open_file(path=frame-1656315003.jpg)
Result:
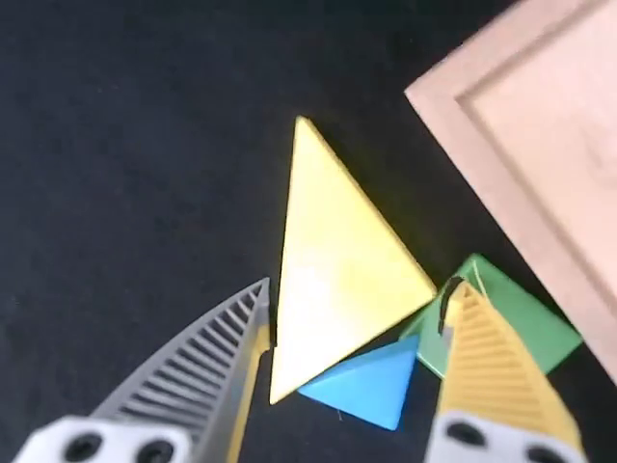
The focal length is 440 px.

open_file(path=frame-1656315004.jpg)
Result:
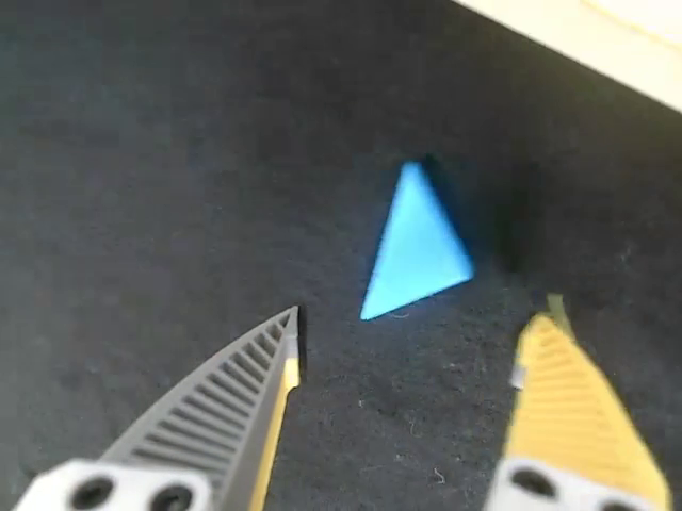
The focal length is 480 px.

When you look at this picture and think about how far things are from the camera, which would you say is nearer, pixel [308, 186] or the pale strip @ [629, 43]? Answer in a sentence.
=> Between the pale strip @ [629, 43] and pixel [308, 186], the nearer to the camera turns out to be the pale strip @ [629, 43].
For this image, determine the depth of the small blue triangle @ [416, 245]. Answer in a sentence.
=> The distance between the lens and the small blue triangle @ [416, 245] is 5.3 in.
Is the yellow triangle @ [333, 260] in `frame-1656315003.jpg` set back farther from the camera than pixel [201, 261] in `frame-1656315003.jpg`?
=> nope
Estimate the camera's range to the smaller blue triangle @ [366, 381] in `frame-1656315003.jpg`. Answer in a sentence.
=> The smaller blue triangle @ [366, 381] in `frame-1656315003.jpg` sits 5.5 in from the camera.
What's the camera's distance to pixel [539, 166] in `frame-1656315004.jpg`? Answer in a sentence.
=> The camera sees pixel [539, 166] in `frame-1656315004.jpg` at a depth of 4.9 in.
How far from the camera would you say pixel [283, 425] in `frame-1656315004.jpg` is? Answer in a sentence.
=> The distance from the camera to pixel [283, 425] in `frame-1656315004.jpg` is 7.1 in.
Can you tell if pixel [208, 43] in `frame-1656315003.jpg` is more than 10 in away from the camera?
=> nope
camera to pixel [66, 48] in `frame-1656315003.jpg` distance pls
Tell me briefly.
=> Measured from the camera, pixel [66, 48] in `frame-1656315003.jpg` is 6.5 in away.
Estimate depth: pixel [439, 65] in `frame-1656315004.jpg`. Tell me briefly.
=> Pixel [439, 65] in `frame-1656315004.jpg` is at a depth of 4.8 in.
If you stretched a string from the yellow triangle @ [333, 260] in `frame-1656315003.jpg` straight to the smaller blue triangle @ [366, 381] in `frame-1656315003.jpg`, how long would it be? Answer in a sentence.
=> The distance from the yellow triangle @ [333, 260] in `frame-1656315003.jpg` to the smaller blue triangle @ [366, 381] in `frame-1656315003.jpg` is 1.6 in.
